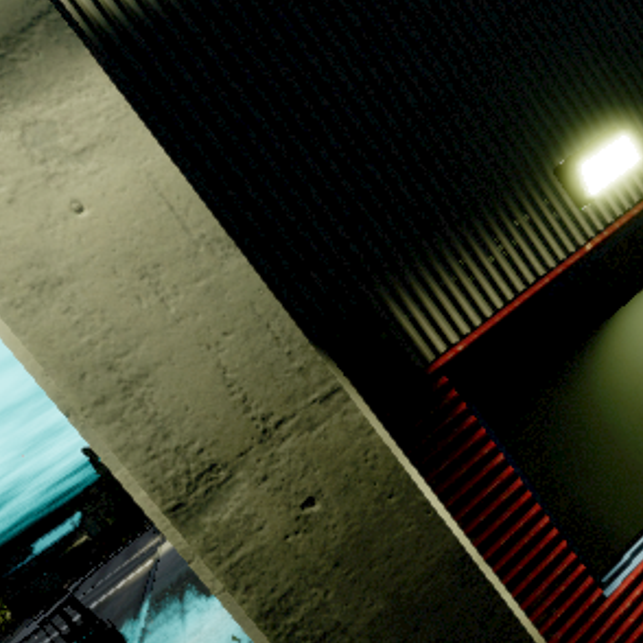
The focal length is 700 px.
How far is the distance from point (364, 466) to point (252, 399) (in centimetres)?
57

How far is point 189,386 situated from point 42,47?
1.49m

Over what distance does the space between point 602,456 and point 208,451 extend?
7.09 ft

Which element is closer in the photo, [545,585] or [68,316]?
[68,316]

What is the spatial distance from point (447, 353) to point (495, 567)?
1116 mm

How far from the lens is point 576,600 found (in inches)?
132

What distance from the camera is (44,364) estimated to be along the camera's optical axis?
2.98 meters

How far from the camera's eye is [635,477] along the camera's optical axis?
12.2ft

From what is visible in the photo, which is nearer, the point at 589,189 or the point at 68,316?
the point at 68,316

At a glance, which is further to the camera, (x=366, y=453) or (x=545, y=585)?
(x=545, y=585)

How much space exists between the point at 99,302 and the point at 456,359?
1.63 meters

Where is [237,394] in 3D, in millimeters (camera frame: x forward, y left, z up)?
(3083, 331, -329)

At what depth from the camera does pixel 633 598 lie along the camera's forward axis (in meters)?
3.41

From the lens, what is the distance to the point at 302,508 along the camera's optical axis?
119 inches

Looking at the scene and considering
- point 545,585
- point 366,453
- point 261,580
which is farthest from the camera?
point 545,585

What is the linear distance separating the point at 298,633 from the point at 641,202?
3045mm

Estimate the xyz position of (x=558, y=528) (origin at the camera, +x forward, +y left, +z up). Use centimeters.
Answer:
(348, -127, -111)

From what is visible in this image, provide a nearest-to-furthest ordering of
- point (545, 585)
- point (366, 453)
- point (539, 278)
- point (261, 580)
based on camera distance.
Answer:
point (261, 580), point (366, 453), point (545, 585), point (539, 278)

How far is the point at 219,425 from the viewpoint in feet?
9.98

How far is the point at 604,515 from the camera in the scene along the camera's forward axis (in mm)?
3622

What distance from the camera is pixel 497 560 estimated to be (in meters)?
3.33

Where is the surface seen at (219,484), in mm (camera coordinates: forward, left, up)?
(2985, 398, -691)

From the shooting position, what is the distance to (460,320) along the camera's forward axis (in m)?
3.58
